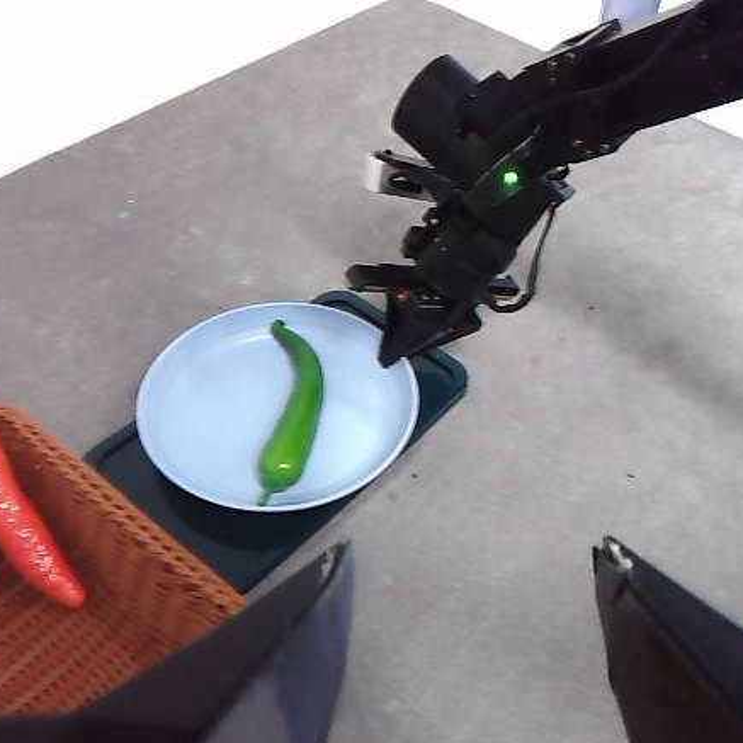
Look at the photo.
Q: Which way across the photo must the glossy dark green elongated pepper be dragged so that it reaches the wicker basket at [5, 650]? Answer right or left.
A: Left
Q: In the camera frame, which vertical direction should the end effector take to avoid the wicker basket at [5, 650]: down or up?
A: Up
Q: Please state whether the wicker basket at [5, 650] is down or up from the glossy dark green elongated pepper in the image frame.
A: Down
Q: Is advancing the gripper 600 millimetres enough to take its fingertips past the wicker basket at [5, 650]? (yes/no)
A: Yes
